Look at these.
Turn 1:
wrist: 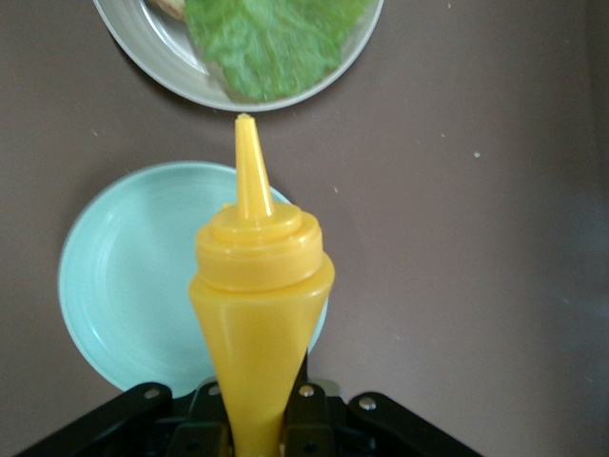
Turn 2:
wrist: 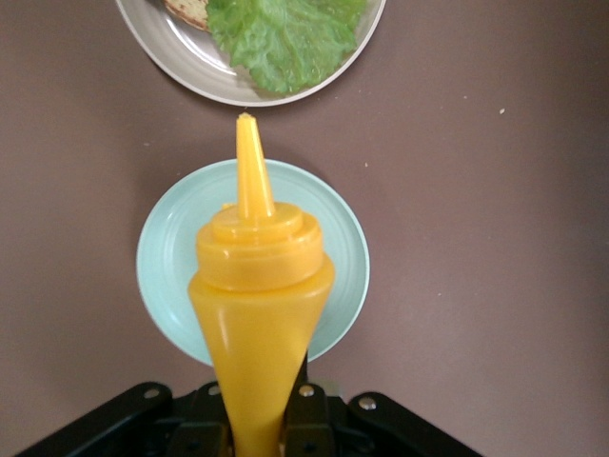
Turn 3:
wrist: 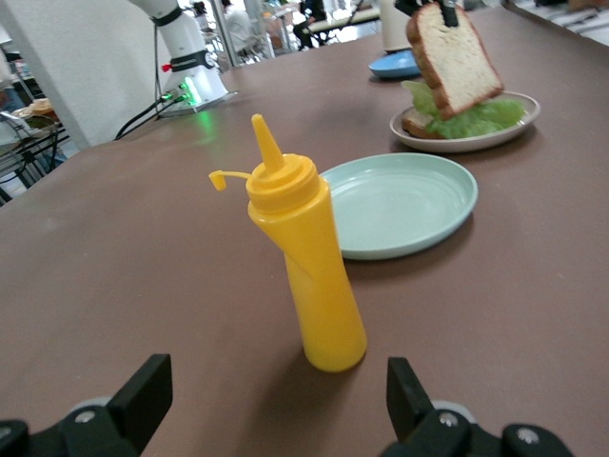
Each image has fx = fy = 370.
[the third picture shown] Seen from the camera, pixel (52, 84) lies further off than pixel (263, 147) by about 32.9 inches.
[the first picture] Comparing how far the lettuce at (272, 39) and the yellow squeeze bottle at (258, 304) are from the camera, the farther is the lettuce.
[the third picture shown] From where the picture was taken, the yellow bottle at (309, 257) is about 8.1 inches away.
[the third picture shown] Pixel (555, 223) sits 13.0 inches from the camera.
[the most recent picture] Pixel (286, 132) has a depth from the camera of 28.7 inches.
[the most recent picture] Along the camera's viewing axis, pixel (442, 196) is 15.5 inches out.
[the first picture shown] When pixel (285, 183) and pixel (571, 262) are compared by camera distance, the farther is pixel (571, 262).
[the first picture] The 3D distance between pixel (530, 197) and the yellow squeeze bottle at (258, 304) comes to 12.6 inches.
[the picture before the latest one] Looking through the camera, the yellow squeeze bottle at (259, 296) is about 4.0 inches away.
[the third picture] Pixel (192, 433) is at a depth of 9.5 inches.
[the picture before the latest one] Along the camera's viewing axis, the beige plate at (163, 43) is 10.8 inches out.
